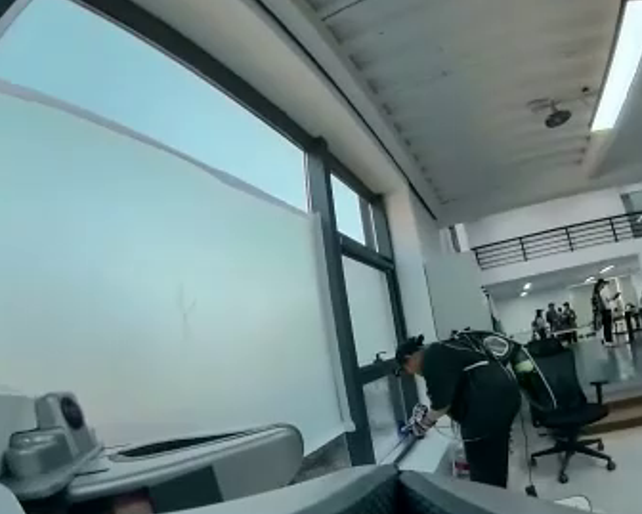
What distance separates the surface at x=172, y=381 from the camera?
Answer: approx. 3 feet
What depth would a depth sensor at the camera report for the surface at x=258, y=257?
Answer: approx. 4 feet
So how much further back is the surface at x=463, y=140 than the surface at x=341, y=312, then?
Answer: approx. 3 feet
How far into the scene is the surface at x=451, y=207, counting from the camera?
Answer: approx. 11 feet
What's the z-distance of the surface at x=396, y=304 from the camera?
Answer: approx. 7 feet
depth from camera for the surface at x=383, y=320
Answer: approx. 7 feet
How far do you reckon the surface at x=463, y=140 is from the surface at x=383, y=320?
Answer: approx. 6 feet
